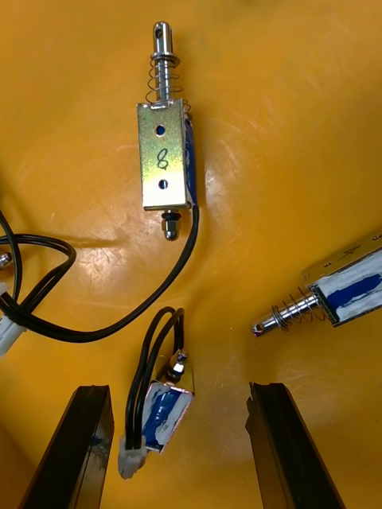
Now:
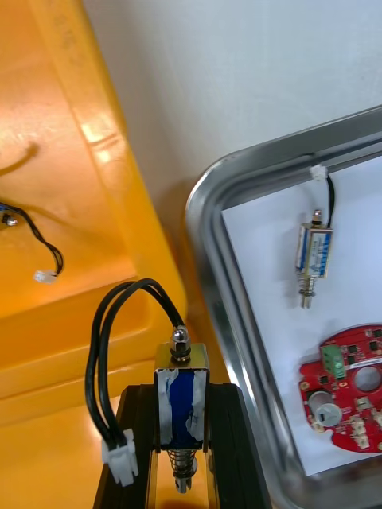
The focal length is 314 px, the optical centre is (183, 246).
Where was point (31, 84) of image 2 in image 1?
out of view
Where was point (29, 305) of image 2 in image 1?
out of view
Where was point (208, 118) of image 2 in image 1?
out of view
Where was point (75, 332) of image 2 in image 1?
out of view
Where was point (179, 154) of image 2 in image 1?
out of view
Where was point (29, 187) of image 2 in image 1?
out of view
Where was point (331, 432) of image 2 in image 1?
out of view
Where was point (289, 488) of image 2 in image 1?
out of view
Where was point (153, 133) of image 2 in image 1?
out of view
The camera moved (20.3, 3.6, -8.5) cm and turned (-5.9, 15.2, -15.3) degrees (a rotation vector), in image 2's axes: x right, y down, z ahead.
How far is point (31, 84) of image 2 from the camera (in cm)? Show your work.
Same point in image 1: out of view, so can't triangulate
Estimated depth ≈ 17.3 cm
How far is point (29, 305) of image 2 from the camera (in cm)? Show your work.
Same point in image 1: out of view, so can't triangulate
Estimated depth ≈ 20.8 cm
